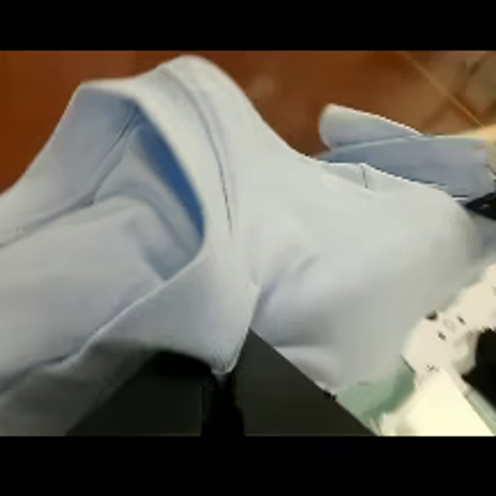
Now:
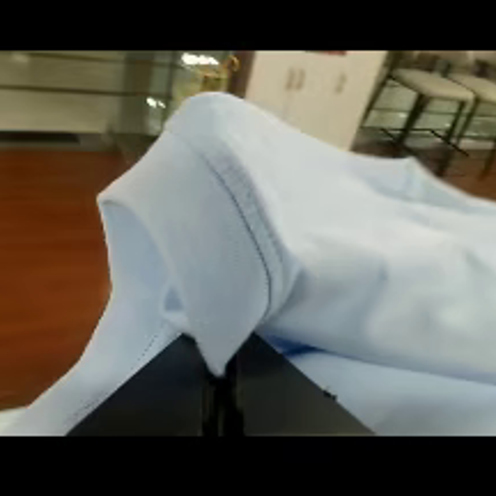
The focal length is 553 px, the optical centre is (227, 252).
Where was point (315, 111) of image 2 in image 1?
out of view
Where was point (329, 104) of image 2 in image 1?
out of view
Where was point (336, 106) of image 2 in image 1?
out of view
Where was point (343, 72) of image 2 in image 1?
out of view
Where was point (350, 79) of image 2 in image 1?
out of view
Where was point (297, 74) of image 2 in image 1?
out of view
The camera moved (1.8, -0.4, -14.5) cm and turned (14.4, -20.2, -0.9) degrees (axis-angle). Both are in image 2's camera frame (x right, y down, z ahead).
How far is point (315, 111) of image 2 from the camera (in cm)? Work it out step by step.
Same point in image 1: out of view, so can't triangulate
Estimated depth ≈ 291.0 cm
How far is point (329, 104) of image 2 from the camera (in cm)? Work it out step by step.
Same point in image 1: out of view, so can't triangulate
Estimated depth ≈ 294.2 cm
